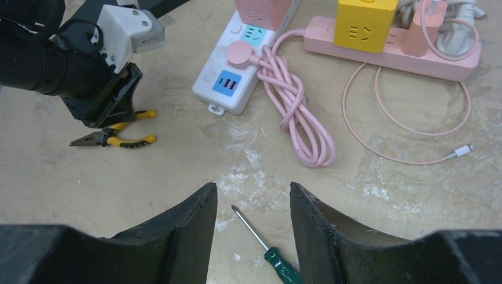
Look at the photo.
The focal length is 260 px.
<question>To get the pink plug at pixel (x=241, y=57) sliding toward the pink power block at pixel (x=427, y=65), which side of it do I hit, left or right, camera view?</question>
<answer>left</answer>
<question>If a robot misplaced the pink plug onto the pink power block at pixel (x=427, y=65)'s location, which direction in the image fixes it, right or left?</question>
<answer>left</answer>
